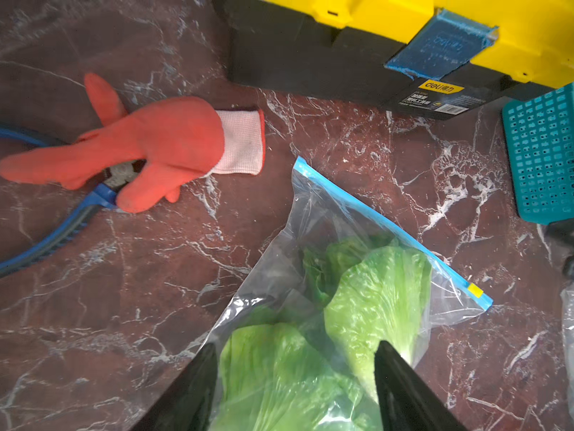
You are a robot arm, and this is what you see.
1. Along the approach direction, how far must the gripper still advance to reach the yellow slider @ 475,290?
A. 24.7 cm
B. 14.2 cm
B
2. Along the approach direction, how far must the gripper still advance to reach the red work glove @ 160,142?
A. 7.7 cm
B. 31.3 cm
C. 15.5 cm
C
3. To aim at the red work glove @ 160,142, where should the TCP go, across and up or down?
A. 12.0 cm to the left / 4.5 cm down
B. 12.0 cm to the right / 4.5 cm down
C. 12.0 cm to the left / 4.5 cm up
D. 12.0 cm to the right / 4.5 cm up
C
4. How far do the fingertips need to slide left or right to match up with the yellow slider @ 475,290?
A. 20.1 cm to the left
B. 20.1 cm to the right
B
